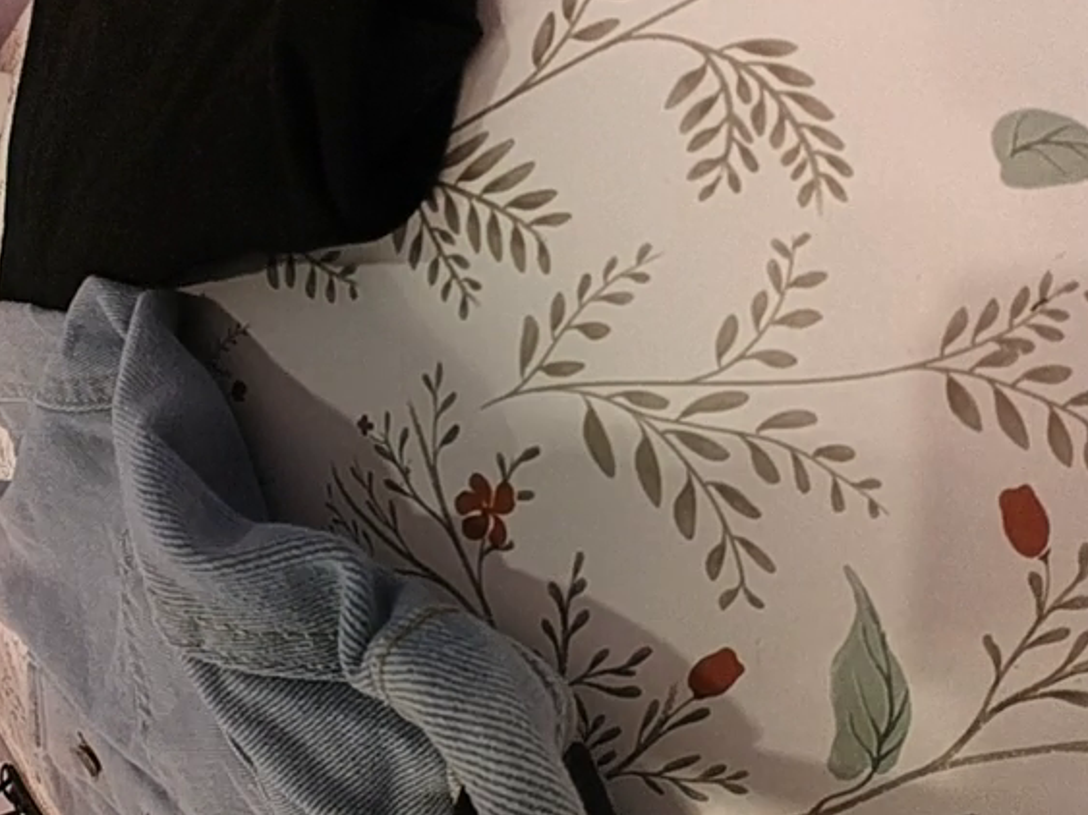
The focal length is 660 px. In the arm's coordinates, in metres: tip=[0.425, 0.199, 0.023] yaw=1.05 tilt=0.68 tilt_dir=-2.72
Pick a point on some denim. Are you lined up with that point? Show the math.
Denim: at (271, 715)
Where the gripper would land if lowered vertically: (582, 729)
Gap right in the picture ≈ -0.054 m
Gap up in the picture ≈ -0.004 m
Picture right, in the arm's axes = (cos(yaw), sin(yaw)) = (cos(1.05), sin(1.05)) = (0.498, 0.867)
Picture up, in the arm's axes = (-sin(yaw), cos(yaw)) = (-0.867, 0.498)
Move = gap right * picture right + gap up * picture up = -0.054 * (0.498, 0.867) + (-0.004) * (-0.867, 0.498) = (-0.023, -0.049) m
Target = tip + move = (0.425, 0.199) + (-0.023, -0.049) = (0.402, 0.150) m
Length of the move = sqrt((-0.023)^2 + (-0.049)^2) = 0.054 m
Lined up (within 0.02 m)? 0.054 >= 0.02, so no
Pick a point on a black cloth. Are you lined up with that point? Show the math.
Black cloth: at (209, 118)
Where the gripper would land if lowered vertically: (582, 729)
Gap right in the picture ≈ -0.072 m
Gap up in the picture ≈ 0.119 m
Picture right, in the arm's axes = (cos(yaw), sin(yaw)) = (cos(1.05), sin(1.05)) = (0.498, 0.867)
Picture up, in the arm's axes = (-sin(yaw), cos(yaw)) = (-0.867, 0.498)
Move = gap right * picture right + gap up * picture up = -0.072 * (0.498, 0.867) + 0.119 * (-0.867, 0.498) = (-0.139, -0.003) m
Target = tip + move = (0.425, 0.199) + (-0.139, -0.003) = (0.286, 0.196) m
Length of the move = sqrt((-0.139)^2 + (-0.003)^2) = 0.139 m
Lined up (within 0.02 m)? 0.139 >= 0.02, so no
